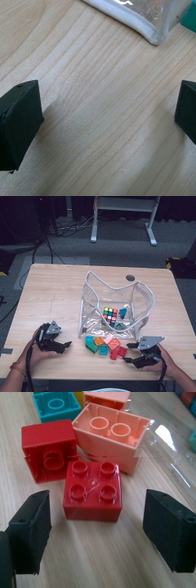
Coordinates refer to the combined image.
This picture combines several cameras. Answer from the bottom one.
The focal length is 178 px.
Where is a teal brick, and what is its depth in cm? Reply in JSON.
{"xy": [56, 405], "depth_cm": 13.8}
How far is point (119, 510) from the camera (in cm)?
9.3
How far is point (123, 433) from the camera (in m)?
0.12
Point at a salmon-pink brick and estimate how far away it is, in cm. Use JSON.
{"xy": [111, 428], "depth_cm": 11.6}
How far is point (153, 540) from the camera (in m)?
0.09
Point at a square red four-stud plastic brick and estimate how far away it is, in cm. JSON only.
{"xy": [93, 491], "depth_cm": 9.7}
